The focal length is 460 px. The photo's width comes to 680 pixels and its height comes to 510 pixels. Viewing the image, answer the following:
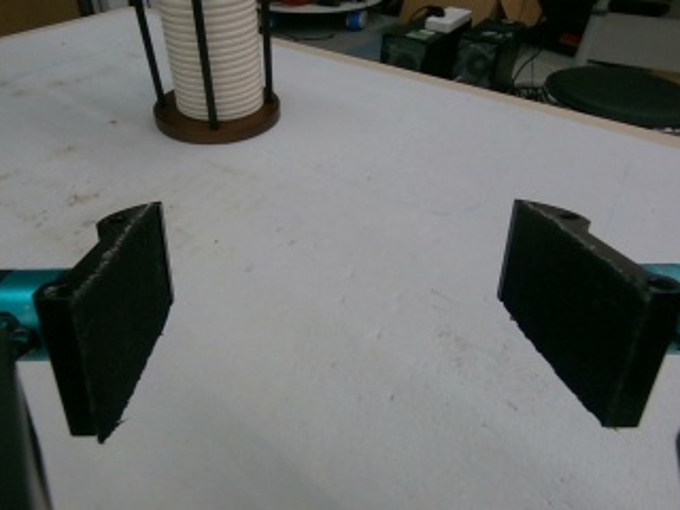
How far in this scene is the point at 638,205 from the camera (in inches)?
12.56

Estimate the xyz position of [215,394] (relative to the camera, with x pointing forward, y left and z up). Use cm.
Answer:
(19.2, 5.3, -5.9)

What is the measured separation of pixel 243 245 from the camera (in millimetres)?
265

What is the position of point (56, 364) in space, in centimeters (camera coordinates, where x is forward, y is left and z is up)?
(6.9, 4.5, -1.7)

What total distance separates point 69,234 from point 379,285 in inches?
7.32

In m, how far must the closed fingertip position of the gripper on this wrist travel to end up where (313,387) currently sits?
0.099

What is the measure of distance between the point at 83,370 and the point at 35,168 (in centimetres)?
31.8

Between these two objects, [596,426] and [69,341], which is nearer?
[69,341]

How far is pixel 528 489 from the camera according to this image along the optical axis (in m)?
0.173

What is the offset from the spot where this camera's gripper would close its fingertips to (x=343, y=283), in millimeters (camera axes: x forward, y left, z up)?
(134, -3, -9)

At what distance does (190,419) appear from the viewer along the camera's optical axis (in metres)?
0.182

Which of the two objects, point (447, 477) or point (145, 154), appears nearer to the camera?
point (447, 477)

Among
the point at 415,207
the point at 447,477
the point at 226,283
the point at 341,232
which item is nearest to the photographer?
the point at 447,477

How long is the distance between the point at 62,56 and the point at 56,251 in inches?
14.26

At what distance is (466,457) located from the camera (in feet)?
0.591

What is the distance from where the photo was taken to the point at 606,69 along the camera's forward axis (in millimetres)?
1134

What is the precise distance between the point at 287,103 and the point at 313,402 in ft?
0.998

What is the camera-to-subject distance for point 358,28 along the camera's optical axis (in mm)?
2910

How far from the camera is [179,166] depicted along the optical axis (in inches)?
12.89

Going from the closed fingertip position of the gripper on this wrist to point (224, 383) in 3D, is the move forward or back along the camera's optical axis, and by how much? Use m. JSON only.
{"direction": "forward", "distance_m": 0.083}

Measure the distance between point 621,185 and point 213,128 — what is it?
11.66 inches

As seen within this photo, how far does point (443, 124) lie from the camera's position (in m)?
0.397

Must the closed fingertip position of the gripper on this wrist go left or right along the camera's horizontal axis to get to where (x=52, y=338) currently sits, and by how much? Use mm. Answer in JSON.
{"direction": "left", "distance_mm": 43}

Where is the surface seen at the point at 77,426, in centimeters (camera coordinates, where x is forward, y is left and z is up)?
(7.2, 4.3, -2.8)

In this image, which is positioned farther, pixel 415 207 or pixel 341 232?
pixel 415 207

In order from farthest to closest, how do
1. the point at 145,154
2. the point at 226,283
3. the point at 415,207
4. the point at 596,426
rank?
the point at 145,154 > the point at 415,207 > the point at 226,283 > the point at 596,426

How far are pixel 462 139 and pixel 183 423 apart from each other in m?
0.301
